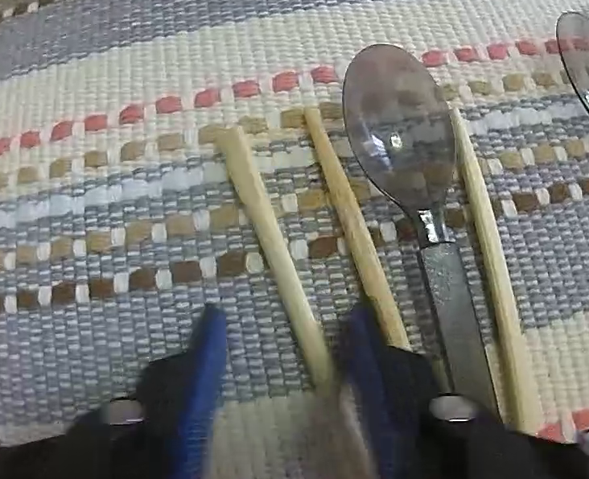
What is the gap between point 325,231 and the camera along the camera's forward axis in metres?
0.141

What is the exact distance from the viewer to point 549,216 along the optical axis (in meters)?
0.140

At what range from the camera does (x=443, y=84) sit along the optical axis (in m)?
0.155

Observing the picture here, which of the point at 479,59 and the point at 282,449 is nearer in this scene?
the point at 282,449

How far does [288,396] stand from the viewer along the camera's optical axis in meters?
0.128

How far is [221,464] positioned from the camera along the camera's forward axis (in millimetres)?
122

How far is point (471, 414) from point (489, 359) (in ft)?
0.182

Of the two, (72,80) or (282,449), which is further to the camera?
(72,80)

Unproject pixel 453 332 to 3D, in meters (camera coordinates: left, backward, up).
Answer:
(-0.043, -0.127, -0.025)

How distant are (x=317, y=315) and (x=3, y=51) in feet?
0.531

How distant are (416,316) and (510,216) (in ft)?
0.142

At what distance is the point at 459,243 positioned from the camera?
0.456 feet

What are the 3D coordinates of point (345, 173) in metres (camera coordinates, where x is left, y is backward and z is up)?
(-0.015, -0.146, 0.020)

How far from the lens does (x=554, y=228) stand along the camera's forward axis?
0.456 feet

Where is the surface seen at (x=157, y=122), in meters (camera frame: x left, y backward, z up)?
(0.045, -0.153, 0.038)

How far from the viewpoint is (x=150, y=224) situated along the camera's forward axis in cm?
14.3

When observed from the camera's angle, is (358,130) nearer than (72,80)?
Yes

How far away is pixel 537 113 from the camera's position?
0.151m

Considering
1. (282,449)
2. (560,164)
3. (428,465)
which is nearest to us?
(428,465)

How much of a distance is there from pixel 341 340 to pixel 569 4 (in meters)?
0.165

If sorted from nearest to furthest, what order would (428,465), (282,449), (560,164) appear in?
1. (428,465)
2. (282,449)
3. (560,164)

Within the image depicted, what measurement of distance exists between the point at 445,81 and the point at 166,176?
0.097m

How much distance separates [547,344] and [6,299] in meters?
0.165
